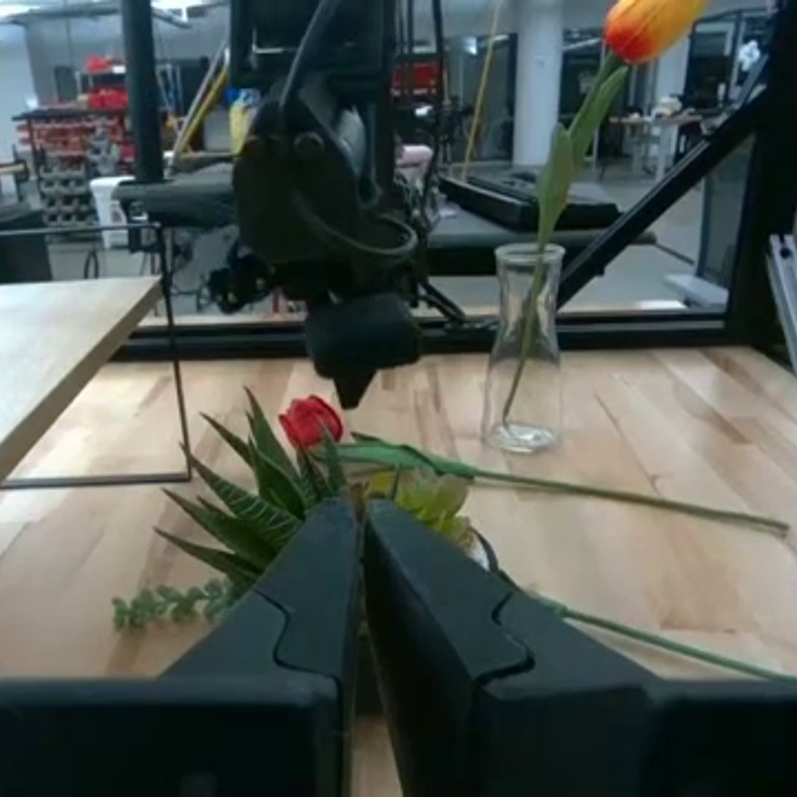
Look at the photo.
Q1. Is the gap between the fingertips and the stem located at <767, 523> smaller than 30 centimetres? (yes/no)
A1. no

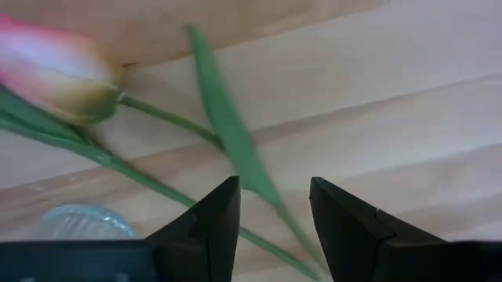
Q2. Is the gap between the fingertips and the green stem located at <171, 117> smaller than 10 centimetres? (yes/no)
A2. yes

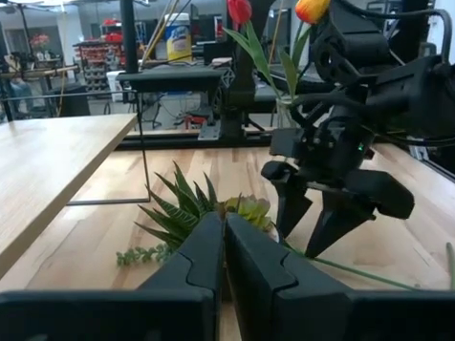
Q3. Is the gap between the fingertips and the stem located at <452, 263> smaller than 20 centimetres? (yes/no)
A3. no

